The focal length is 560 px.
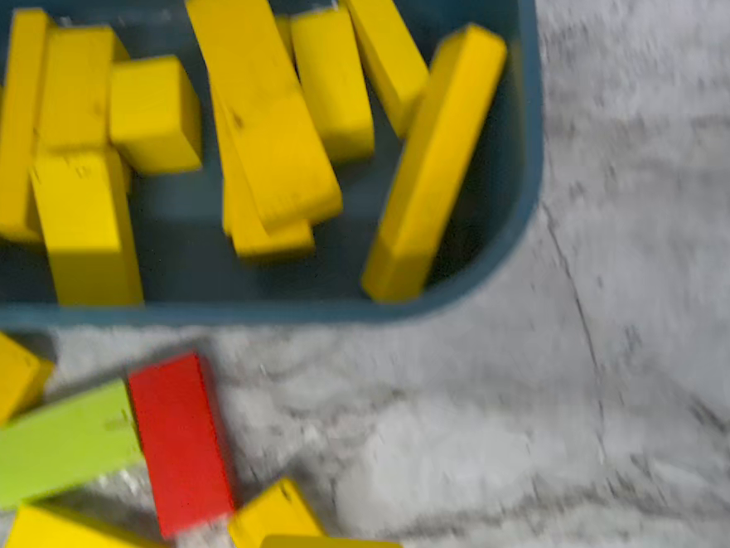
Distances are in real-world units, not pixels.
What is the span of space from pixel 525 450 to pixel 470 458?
2.2 centimetres

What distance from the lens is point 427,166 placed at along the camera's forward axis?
19.7 centimetres

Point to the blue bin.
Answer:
(287, 312)

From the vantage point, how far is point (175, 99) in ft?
0.735

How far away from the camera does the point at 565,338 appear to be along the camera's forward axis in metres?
0.227

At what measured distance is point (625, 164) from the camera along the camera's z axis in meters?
0.248

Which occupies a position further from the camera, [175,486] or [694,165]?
[694,165]

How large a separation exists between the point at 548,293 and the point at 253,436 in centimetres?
13.2

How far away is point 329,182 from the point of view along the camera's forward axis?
19.9 cm

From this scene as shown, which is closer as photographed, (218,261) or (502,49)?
(502,49)

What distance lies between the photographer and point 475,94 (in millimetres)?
197

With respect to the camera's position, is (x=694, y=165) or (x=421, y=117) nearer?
(x=421, y=117)

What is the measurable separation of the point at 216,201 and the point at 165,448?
100 millimetres

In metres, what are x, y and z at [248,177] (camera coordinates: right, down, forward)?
(-0.042, -0.031, 0.200)

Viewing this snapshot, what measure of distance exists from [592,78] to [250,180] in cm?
15.9

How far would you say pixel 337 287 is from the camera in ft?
0.764

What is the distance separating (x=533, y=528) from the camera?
0.683ft

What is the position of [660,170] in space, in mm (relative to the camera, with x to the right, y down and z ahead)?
(123, -39, 246)
